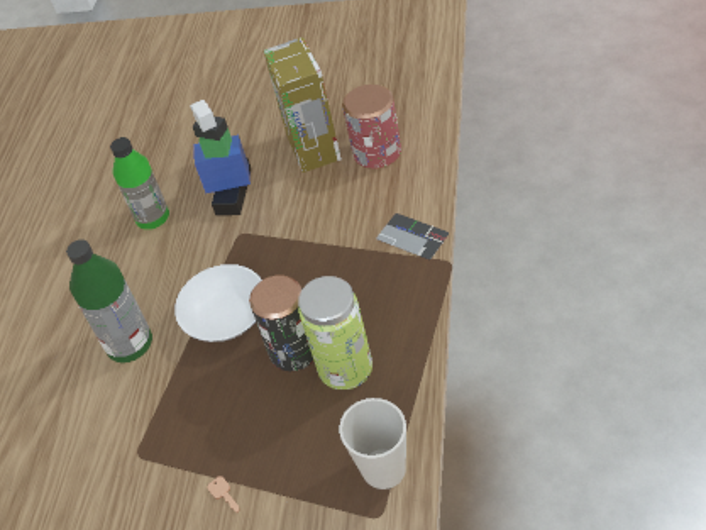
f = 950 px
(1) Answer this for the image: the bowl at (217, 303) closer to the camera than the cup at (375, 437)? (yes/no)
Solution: no
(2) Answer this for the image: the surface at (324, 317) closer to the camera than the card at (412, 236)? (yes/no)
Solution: yes
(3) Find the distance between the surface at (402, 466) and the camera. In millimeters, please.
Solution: 1093
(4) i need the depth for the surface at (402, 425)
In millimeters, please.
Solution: 1072
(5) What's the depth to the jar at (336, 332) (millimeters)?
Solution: 1106
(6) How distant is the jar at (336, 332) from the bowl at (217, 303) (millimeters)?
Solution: 267
